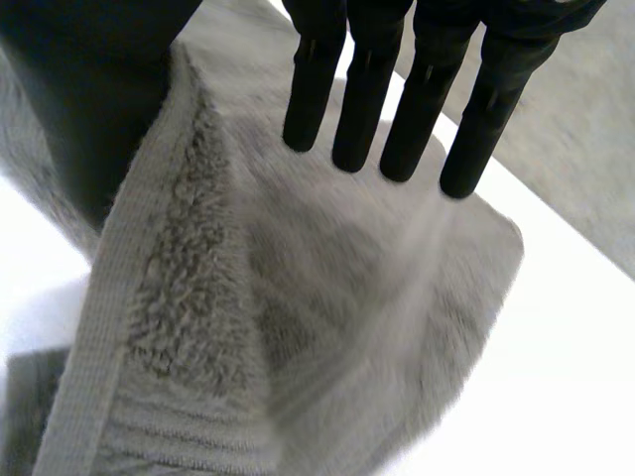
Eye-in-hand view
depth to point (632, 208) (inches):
19.8
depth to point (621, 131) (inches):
19.3
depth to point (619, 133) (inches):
19.4
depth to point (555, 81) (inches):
20.4
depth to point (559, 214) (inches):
21.9
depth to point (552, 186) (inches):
21.7
